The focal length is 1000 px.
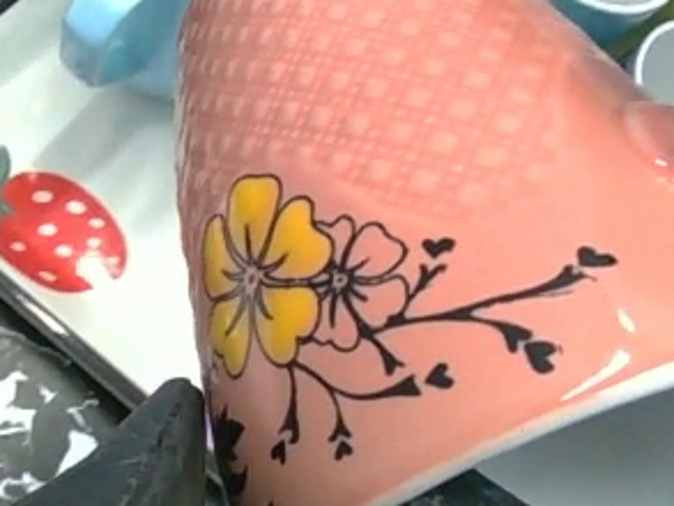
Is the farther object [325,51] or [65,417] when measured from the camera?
[65,417]

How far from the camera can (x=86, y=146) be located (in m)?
0.364

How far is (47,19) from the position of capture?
0.371 metres

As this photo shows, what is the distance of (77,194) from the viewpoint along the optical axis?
35.6cm

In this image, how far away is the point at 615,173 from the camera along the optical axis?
0.109 m

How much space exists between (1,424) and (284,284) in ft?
0.777

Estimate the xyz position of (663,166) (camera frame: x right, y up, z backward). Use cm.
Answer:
(3.6, 0.9, -11.2)

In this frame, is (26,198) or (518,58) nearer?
(518,58)

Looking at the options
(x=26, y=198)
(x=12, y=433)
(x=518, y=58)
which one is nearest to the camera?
(x=518, y=58)

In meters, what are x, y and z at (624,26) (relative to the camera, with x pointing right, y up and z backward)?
(0.101, 0.080, -0.358)

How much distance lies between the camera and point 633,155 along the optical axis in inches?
4.39

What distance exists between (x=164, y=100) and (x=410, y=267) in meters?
0.293

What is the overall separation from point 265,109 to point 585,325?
51 mm

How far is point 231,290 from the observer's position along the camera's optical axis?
0.403ft

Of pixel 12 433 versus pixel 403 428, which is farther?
pixel 12 433

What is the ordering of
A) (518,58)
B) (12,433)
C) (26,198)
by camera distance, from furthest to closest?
(26,198) > (12,433) > (518,58)

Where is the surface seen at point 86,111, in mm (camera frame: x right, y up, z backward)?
(-93, 52, -369)

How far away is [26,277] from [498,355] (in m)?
0.261

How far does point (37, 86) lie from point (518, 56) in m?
0.280

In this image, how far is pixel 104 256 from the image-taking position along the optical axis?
35.2 centimetres

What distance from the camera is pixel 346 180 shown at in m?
0.116

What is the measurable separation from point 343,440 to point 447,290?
1.9 centimetres

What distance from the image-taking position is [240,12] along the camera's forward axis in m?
0.140
